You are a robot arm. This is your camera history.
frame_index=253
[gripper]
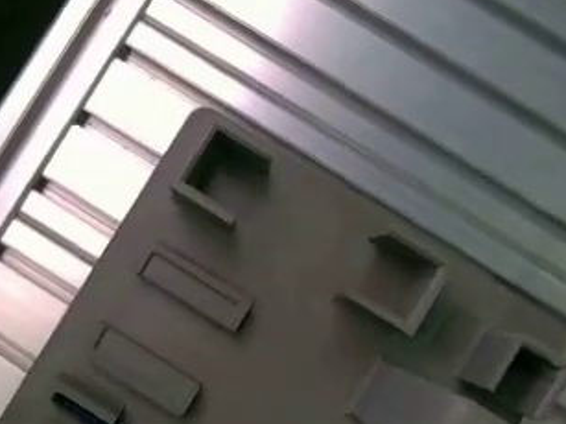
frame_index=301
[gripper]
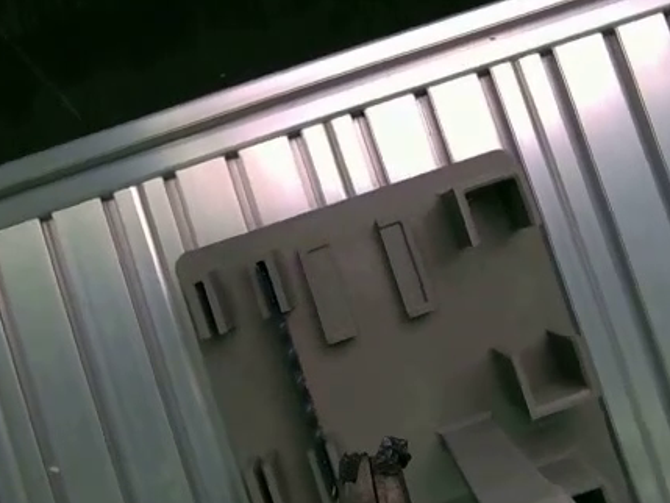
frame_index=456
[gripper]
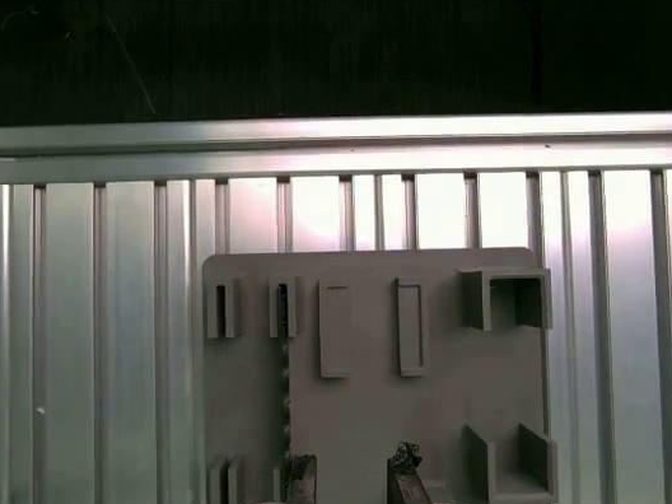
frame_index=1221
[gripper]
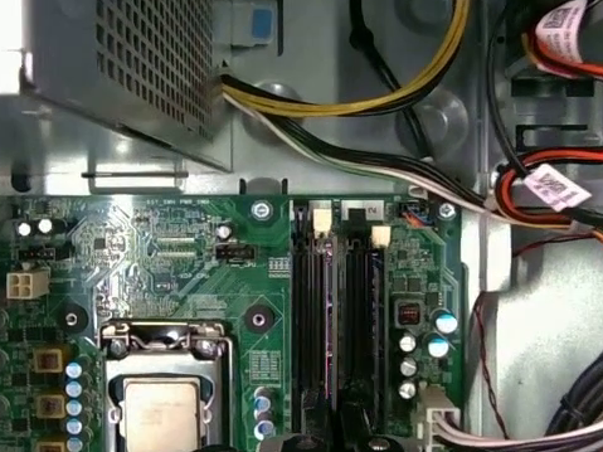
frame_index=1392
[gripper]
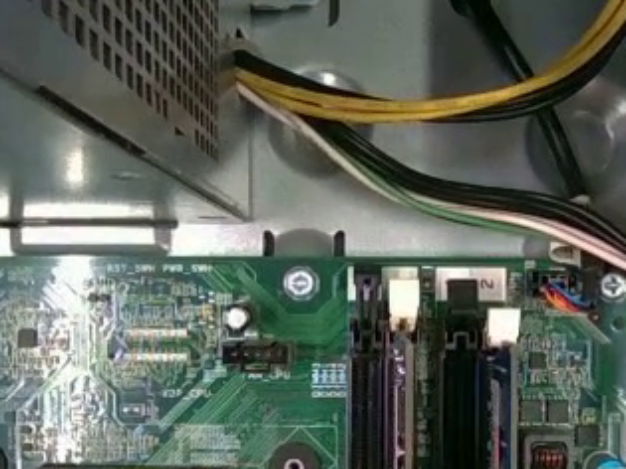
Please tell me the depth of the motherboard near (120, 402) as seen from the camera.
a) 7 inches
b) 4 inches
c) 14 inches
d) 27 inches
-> a)
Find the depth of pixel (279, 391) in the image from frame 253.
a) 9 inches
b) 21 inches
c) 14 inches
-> c)
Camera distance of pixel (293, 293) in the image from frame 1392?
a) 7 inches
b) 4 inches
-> a)
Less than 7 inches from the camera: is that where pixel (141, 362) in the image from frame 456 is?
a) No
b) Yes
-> a)
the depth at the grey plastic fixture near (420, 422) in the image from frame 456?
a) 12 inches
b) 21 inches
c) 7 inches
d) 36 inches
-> a)
